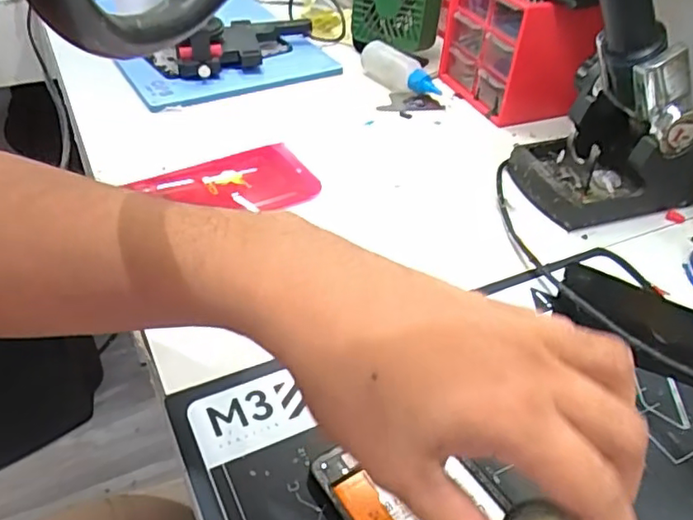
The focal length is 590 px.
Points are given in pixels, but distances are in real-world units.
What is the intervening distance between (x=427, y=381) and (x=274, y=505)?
0.14 m

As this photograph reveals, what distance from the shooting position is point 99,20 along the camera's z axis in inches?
8.02

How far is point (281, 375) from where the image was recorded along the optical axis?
35.2 cm

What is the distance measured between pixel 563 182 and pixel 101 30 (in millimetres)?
405

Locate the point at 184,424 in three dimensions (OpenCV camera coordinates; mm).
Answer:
(-89, 91, 328)

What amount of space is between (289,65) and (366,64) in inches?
3.36

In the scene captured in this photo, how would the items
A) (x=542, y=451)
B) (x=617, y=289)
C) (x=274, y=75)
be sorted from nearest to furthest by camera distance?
(x=542, y=451) → (x=617, y=289) → (x=274, y=75)

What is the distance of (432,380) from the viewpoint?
0.20 m

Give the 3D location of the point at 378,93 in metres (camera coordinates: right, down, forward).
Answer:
(0.035, -0.185, 0.662)

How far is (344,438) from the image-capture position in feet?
0.70

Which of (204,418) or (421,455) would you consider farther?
(204,418)

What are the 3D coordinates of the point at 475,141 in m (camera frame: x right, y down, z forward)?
(0.130, -0.119, 0.600)

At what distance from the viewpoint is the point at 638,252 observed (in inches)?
18.34

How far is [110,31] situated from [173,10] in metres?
0.06

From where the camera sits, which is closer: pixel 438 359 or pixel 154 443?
pixel 438 359

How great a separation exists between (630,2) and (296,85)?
0.35 m

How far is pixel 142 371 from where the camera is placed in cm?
131.3

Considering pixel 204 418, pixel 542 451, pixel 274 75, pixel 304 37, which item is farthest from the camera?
pixel 304 37

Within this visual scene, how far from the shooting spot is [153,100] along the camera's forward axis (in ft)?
1.97

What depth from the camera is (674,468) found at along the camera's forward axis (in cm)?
31.9

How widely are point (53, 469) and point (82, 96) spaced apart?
759mm

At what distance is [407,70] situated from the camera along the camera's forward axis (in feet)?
2.05

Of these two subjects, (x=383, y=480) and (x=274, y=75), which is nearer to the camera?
(x=383, y=480)
